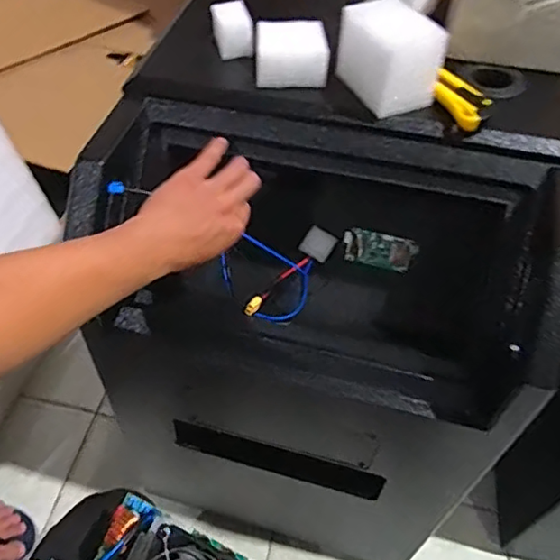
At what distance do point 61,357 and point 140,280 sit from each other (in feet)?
2.714

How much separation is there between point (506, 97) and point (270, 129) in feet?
0.772

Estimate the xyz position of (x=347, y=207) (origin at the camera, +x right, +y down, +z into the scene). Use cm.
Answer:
(8.1, -8.7, 69.3)

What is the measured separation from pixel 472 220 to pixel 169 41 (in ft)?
1.281

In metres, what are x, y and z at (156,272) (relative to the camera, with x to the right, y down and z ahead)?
(-0.112, -0.007, 0.507)

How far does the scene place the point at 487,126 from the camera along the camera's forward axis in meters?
0.552

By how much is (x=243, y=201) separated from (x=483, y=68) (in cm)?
28.9

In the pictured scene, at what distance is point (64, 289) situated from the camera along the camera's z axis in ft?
1.315

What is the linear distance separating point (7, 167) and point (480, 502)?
1.030 m

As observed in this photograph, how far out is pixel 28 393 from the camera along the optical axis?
117.4 cm

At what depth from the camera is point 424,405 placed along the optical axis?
0.570 metres

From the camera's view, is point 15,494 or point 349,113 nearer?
point 349,113

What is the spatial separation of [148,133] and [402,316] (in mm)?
356

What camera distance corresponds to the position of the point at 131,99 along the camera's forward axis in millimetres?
587

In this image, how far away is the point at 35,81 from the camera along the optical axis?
1322mm

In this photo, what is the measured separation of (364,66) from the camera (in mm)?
526

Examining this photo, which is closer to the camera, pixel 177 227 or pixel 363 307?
pixel 177 227

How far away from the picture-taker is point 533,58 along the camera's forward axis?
23.43 inches

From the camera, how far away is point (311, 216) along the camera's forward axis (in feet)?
2.287

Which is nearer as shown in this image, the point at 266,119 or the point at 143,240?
the point at 143,240

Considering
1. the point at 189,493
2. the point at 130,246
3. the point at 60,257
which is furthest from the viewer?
the point at 189,493

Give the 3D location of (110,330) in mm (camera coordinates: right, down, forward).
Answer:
(-191, 57, 630)

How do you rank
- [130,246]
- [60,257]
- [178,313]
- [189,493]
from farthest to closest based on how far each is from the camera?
1. [189,493]
2. [178,313]
3. [130,246]
4. [60,257]
